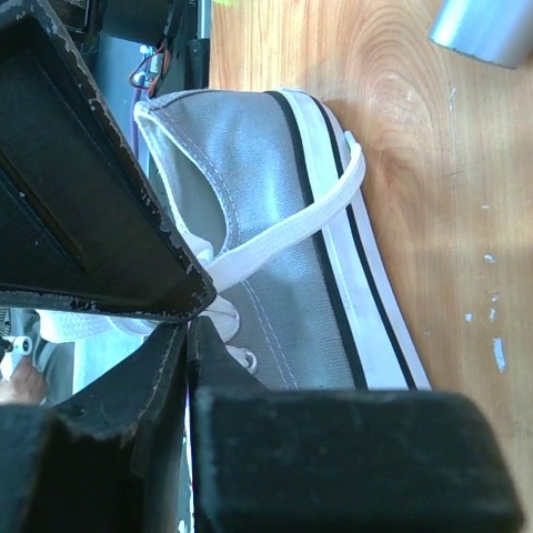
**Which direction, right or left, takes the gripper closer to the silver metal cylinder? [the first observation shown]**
Right

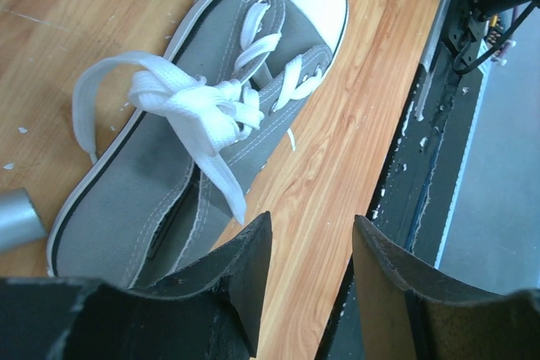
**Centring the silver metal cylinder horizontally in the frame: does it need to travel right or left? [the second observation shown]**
Right

